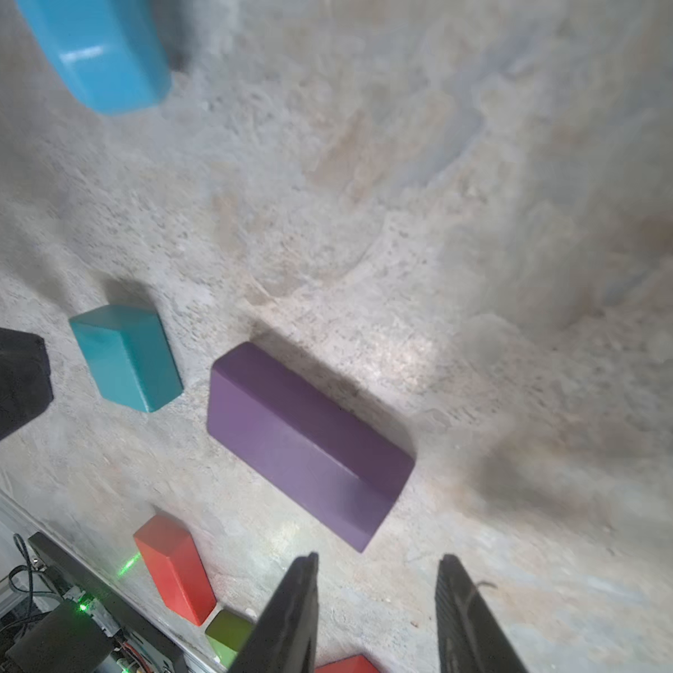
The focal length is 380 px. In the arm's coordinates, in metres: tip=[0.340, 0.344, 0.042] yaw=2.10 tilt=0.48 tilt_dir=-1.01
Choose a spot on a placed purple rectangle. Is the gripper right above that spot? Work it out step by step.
Placed purple rectangle: at (328, 461)
Where the gripper would land: (413, 499)
Gap right in the image: about -0.017 m
Gap up in the image: about 0.022 m
Image right, in the arm's axes = (cos(yaw), sin(yaw)) = (cos(2.10), sin(2.10)) = (-0.505, 0.863)
Image up, in the arm's axes = (-sin(yaw), cos(yaw)) = (-0.863, -0.505)
Move = gap right * image right + gap up * image up = -0.017 * (-0.505, 0.863) + 0.022 * (-0.863, -0.505) = (-0.010, -0.026) m
New position = tip + move = (0.340, 0.344) + (-0.010, -0.026) = (0.330, 0.318) m
Distance to move = sqrt((-0.010)^2 + (-0.026)^2) = 0.028 m
Lined up (within 0.02 m)? 0.028 >= 0.02, so no
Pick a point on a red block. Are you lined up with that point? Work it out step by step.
Red block: at (164, 540)
Where the gripper would land: (413, 499)
Gap right in the image: about -0.135 m
Gap up in the image: about -0.088 m
Image right, in the arm's axes = (cos(yaw), sin(yaw)) = (cos(2.10), sin(2.10)) = (-0.505, 0.863)
Image up, in the arm's axes = (-sin(yaw), cos(yaw)) = (-0.863, -0.505)
Move = gap right * image right + gap up * image up = -0.135 * (-0.505, 0.863) + (-0.088) * (-0.863, -0.505) = (0.144, -0.072) m
New position = tip + move = (0.340, 0.344) + (0.144, -0.072) = (0.484, 0.272) m
Distance to move = sqrt(0.144^2 + (-0.072)^2) = 0.161 m
Lined up (within 0.02 m)? 0.161 >= 0.02, so no
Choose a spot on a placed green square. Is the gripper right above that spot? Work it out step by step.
Placed green square: at (227, 632)
Where the gripper would land: (413, 499)
Gap right in the image: about -0.105 m
Gap up in the image: about -0.145 m
Image right, in the arm's axes = (cos(yaw), sin(yaw)) = (cos(2.10), sin(2.10)) = (-0.505, 0.863)
Image up, in the arm's axes = (-sin(yaw), cos(yaw)) = (-0.863, -0.505)
Move = gap right * image right + gap up * image up = -0.105 * (-0.505, 0.863) + (-0.145) * (-0.863, -0.505) = (0.178, -0.017) m
New position = tip + move = (0.340, 0.344) + (0.178, -0.017) = (0.518, 0.327) m
Distance to move = sqrt(0.178^2 + (-0.017)^2) = 0.179 m
Lined up (within 0.02 m)? 0.179 >= 0.02, so no
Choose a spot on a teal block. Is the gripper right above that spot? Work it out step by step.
Teal block: at (119, 332)
Where the gripper would land: (413, 499)
Gap right in the image: about -0.096 m
Gap up in the image: about 0.038 m
Image right, in the arm's axes = (cos(yaw), sin(yaw)) = (cos(2.10), sin(2.10)) = (-0.505, 0.863)
Image up, in the arm's axes = (-sin(yaw), cos(yaw)) = (-0.863, -0.505)
Move = gap right * image right + gap up * image up = -0.096 * (-0.505, 0.863) + 0.038 * (-0.863, -0.505) = (0.016, -0.102) m
New position = tip + move = (0.340, 0.344) + (0.016, -0.102) = (0.356, 0.242) m
Distance to move = sqrt(0.016^2 + (-0.102)^2) = 0.103 m
Lined up (within 0.02 m)? 0.103 >= 0.02, so no
